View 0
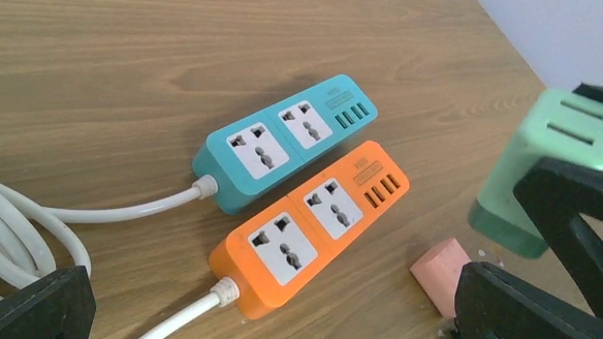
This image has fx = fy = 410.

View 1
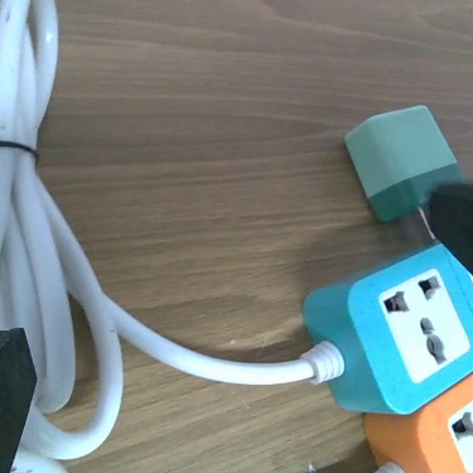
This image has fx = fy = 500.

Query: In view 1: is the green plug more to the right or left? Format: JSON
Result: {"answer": "right"}
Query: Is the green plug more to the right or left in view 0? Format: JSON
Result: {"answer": "right"}
